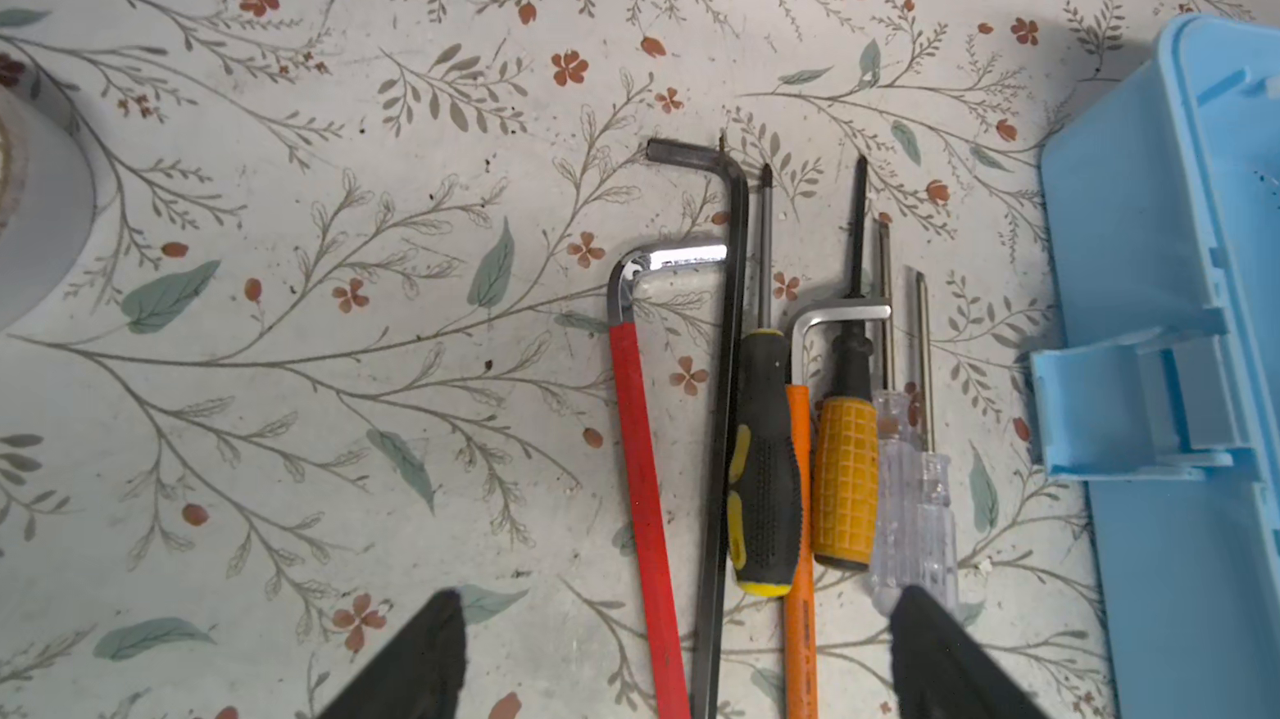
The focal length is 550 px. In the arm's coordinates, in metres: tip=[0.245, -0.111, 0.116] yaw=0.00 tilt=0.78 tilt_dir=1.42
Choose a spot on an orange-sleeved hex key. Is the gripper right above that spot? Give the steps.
Orange-sleeved hex key: at (800, 621)
Where the gripper would land: (626, 556)
Gap right in the picture: about 0.060 m
Gap up in the picture: about -0.020 m
Picture right, in the arm's axes = (cos(yaw), sin(yaw)) = (cos(0.00), sin(0.00)) = (1.000, 0.000)
Picture up, in the arm's axes = (-sin(yaw), cos(yaw)) = (0.000, 1.000)
Move = gap right * picture right + gap up * picture up = 0.060 * (1.000, 0.000) + (-0.020) * (0.000, 1.000) = (0.060, -0.020) m
Target = tip + move = (0.245, -0.111) + (0.060, -0.020) = (0.305, -0.131) m
Distance to move = sqrt(0.060^2 + (-0.020)^2) = 0.063 m
Lined up (within 0.02 m)? 0.063 >= 0.02, so no
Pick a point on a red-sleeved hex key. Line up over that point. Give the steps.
Red-sleeved hex key: at (648, 477)
Where the gripper would land: (626, 556)
Gap right in the picture: about 0.007 m
Gap up in the picture: about 0.025 m
Picture right, in the arm's axes = (cos(yaw), sin(yaw)) = (cos(0.00), sin(0.00)) = (1.000, 0.000)
Picture up, in the arm's axes = (-sin(yaw), cos(yaw)) = (0.000, 1.000)
Move = gap right * picture right + gap up * picture up = 0.007 * (1.000, 0.000) + 0.025 * (0.000, 1.000) = (0.007, 0.025) m
Target = tip + move = (0.245, -0.111) + (0.007, 0.025) = (0.252, -0.086) m
Distance to move = sqrt(0.007^2 + 0.025^2) = 0.026 m
Lined up before the move (within 0.02 m)? 0.026 >= 0.02, so no
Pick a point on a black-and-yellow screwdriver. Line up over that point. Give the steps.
Black-and-yellow screwdriver: at (763, 461)
Where the gripper would land: (626, 556)
Gap right in the picture: about 0.044 m
Gap up in the picture: about 0.029 m
Picture right, in the arm's axes = (cos(yaw), sin(yaw)) = (cos(0.00), sin(0.00)) = (1.000, 0.000)
Picture up, in the arm's axes = (-sin(yaw), cos(yaw)) = (0.000, 1.000)
Move = gap right * picture right + gap up * picture up = 0.044 * (1.000, 0.000) + 0.029 * (0.000, 1.000) = (0.044, 0.029) m
Target = tip + move = (0.245, -0.111) + (0.044, 0.029) = (0.289, -0.082) m
Distance to move = sqrt(0.044^2 + 0.029^2) = 0.053 m
Lined up before the move (within 0.02 m)? 0.053 >= 0.02, so no
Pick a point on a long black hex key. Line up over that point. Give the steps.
Long black hex key: at (728, 408)
Where the gripper would land: (626, 556)
Gap right in the picture: about 0.037 m
Gap up in the picture: about 0.048 m
Picture right, in the arm's axes = (cos(yaw), sin(yaw)) = (cos(0.00), sin(0.00)) = (1.000, 0.000)
Picture up, in the arm's axes = (-sin(yaw), cos(yaw)) = (0.000, 1.000)
Move = gap right * picture right + gap up * picture up = 0.037 * (1.000, 0.000) + 0.048 * (0.000, 1.000) = (0.037, 0.048) m
Target = tip + move = (0.245, -0.111) + (0.037, 0.048) = (0.282, -0.063) m
Distance to move = sqrt(0.037^2 + 0.048^2) = 0.061 m
Lined up before the move (within 0.02 m)? 0.061 >= 0.02, so no
